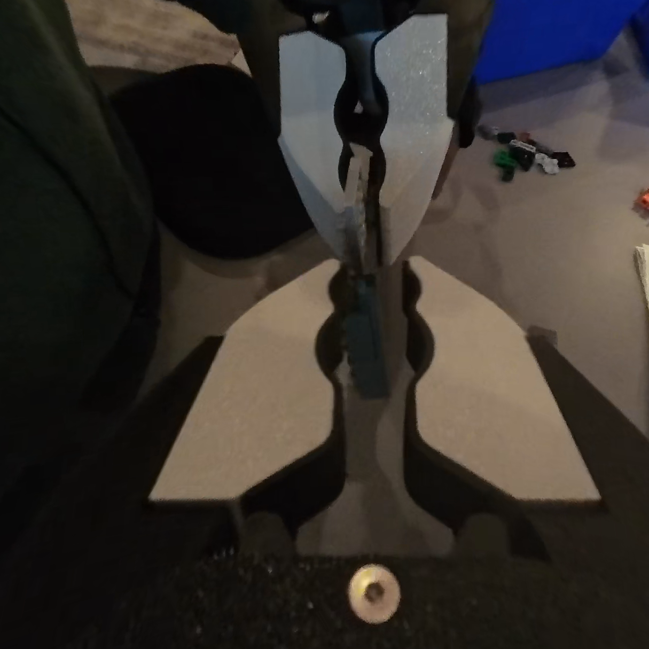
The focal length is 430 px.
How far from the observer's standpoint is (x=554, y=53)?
1.305 ft

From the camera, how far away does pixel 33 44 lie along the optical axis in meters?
0.160

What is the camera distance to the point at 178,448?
2.98 inches

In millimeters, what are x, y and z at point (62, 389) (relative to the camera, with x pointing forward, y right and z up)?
(197, -107, -26)

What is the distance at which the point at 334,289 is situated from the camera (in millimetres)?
112

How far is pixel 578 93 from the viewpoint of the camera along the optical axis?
1.326 ft

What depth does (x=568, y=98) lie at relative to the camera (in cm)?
39.8

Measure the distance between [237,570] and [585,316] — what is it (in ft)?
0.955

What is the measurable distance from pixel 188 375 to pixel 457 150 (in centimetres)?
33.3

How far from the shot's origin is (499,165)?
0.341 meters

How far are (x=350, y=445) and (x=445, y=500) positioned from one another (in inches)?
6.35

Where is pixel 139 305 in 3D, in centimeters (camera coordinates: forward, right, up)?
(26.0, -10.3, 1.2)

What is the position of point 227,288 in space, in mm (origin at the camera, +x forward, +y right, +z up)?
(270, -57, 23)

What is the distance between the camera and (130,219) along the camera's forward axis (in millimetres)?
218

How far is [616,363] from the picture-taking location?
0.849 ft
